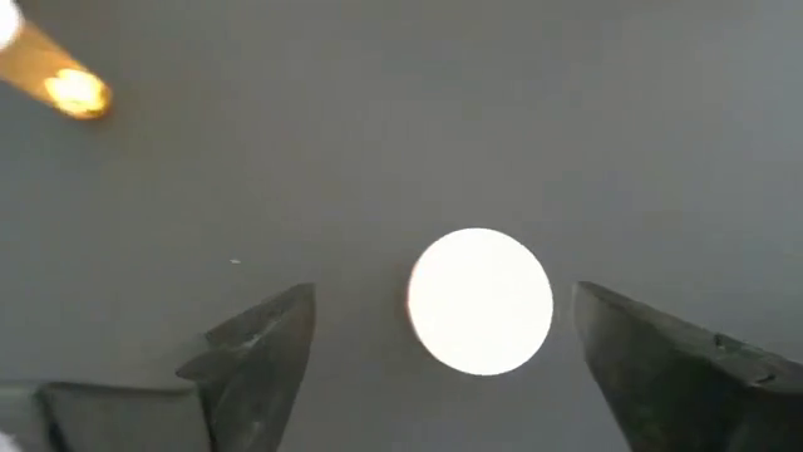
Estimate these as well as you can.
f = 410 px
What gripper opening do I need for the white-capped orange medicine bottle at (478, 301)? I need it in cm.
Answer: 4.8 cm.
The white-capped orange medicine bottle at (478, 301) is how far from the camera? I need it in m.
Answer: 0.133 m.
